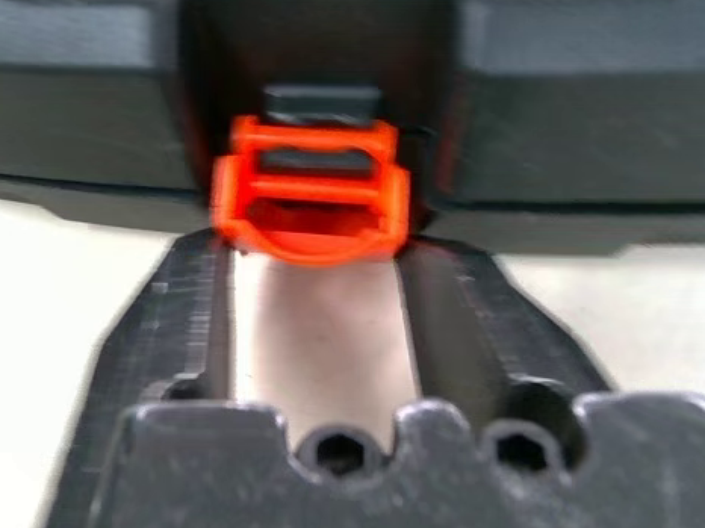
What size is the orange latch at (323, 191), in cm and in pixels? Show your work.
Physical size ≈ 2.9 cm
Edges: (214, 188), (407, 195)
Size in pixels = sqrt((407 - 214)^2 + (195 - 188)^2) = 193 px
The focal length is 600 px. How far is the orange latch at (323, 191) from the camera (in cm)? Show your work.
Depth = focal length * physical size / size in pixels = 600 * 2.9 / 193 = 9.0 cm
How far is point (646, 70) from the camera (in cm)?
6.6
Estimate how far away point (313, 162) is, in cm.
8.7
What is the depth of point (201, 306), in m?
0.074
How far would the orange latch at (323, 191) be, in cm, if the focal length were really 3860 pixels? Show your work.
Depth = focal length * physical size / size in pixels = 3860 * 2.9 / 193 = 58.0 cm
